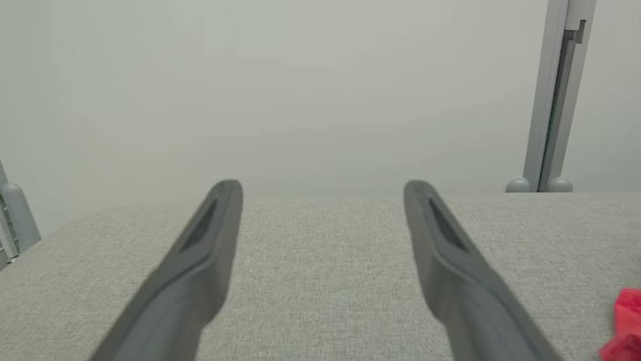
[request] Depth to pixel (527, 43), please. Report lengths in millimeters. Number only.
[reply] 612
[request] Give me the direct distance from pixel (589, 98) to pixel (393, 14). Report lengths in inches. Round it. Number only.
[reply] 13
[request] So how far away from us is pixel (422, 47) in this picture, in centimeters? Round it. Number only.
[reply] 63
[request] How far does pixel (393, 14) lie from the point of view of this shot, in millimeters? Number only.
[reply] 614
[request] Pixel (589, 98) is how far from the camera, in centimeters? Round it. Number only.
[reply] 64
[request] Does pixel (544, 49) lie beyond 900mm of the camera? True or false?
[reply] false
